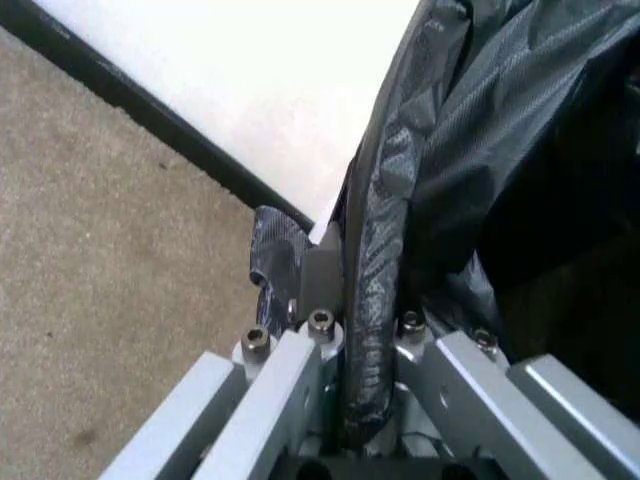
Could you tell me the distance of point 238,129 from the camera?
1.522ft

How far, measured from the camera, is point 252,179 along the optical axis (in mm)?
518

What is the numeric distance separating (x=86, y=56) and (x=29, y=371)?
0.29 metres

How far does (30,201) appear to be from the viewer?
35.7 centimetres

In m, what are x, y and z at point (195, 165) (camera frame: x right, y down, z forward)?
(-0.192, -0.090, 0.506)

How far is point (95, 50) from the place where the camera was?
410 millimetres

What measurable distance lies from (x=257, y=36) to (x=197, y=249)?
23.4 centimetres

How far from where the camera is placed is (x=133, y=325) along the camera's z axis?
1.258 feet

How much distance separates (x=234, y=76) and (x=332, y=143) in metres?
0.14

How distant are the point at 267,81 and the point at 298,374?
1.249 feet

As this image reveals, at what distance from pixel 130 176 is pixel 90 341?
17.2 cm

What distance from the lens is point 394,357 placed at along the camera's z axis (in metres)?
0.09

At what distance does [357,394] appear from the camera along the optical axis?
0.291ft

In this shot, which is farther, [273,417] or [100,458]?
[100,458]

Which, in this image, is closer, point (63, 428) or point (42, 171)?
point (63, 428)

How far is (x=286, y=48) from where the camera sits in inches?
14.84

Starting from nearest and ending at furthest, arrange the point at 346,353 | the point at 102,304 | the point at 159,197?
1. the point at 346,353
2. the point at 102,304
3. the point at 159,197

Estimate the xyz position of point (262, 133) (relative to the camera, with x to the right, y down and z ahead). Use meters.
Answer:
(-0.079, -0.116, 0.461)

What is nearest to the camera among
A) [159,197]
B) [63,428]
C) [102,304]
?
[63,428]

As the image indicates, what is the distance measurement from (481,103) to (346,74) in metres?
0.30

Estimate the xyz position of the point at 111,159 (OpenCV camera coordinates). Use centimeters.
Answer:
(-27.5, -8.2, 42.8)

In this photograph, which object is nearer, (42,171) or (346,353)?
(346,353)

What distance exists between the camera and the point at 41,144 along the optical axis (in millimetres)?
381
